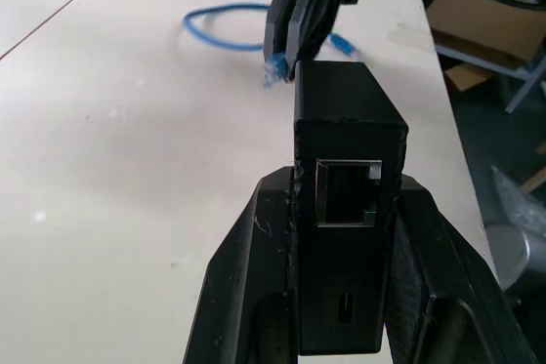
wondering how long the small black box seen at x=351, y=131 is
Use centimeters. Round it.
close to 7 centimeters

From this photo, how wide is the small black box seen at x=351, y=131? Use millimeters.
Best guess: 19 millimeters.

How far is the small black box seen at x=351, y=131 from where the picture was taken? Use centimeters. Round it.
I'd estimate 7 centimeters.

